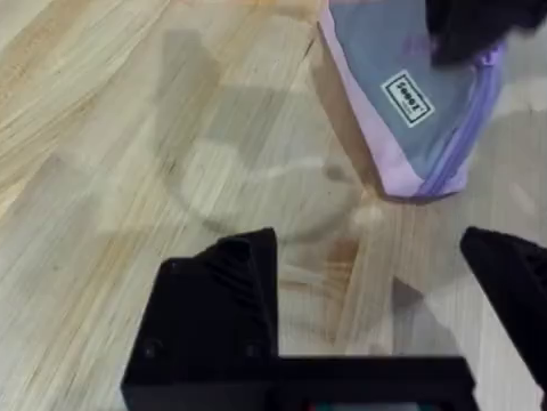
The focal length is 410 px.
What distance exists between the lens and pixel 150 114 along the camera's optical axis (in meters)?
0.324

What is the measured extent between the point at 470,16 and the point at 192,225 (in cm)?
19.9

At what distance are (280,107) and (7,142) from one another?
8.04 inches

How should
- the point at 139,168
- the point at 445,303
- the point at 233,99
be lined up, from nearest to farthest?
the point at 445,303
the point at 139,168
the point at 233,99

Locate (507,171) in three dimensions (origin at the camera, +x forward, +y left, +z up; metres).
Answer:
(0.340, -0.192, 0.028)

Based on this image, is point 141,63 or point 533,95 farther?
point 533,95

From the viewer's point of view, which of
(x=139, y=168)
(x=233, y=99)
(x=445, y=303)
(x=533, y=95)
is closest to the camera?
(x=445, y=303)

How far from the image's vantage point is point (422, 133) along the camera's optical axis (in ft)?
0.902

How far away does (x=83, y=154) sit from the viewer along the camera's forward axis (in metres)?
0.299

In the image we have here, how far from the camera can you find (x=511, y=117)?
37.2 centimetres

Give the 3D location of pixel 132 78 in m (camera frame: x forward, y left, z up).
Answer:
(0.340, 0.115, 0.104)

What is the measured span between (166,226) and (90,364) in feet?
0.309

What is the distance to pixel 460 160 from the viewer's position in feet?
0.900

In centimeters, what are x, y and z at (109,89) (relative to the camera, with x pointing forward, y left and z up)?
(33.2, 13.0, 9.2)

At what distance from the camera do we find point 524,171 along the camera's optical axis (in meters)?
0.342

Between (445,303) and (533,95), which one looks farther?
(533,95)

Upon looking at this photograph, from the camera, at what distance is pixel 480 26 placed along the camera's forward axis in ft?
0.588

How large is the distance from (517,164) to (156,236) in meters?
0.295

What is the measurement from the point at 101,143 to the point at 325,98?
0.183m

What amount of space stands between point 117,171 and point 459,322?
256 millimetres

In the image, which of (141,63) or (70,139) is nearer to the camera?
(70,139)

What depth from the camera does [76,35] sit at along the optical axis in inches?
14.00

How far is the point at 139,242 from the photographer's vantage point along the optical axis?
10.74 inches
